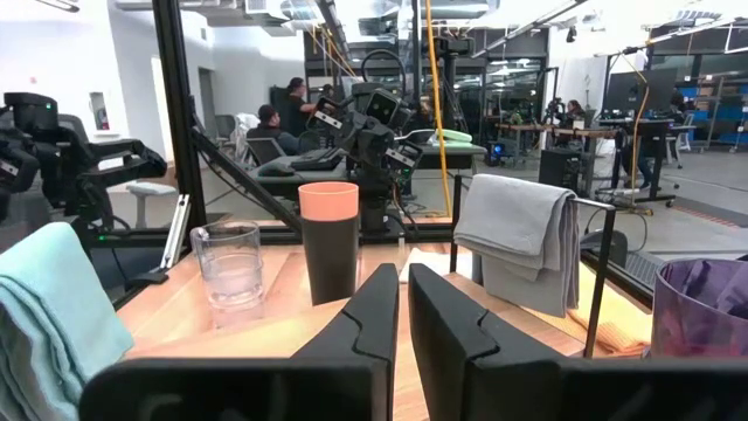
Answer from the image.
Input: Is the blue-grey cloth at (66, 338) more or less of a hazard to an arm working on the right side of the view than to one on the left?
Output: Less
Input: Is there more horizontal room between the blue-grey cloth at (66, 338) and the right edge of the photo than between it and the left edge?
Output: Yes
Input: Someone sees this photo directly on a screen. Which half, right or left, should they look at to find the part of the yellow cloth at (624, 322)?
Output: Right
